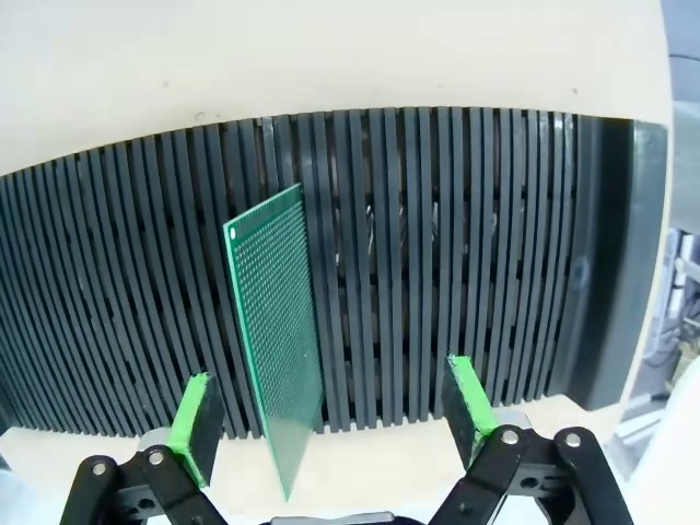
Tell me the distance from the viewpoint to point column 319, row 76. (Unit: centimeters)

17.8 cm

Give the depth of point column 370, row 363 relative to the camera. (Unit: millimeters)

211 mm

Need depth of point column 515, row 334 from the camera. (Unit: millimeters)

214 mm

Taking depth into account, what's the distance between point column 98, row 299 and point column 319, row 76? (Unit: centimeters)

16.6 cm

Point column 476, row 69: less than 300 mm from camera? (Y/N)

Y

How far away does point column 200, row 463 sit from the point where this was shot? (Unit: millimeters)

99 mm

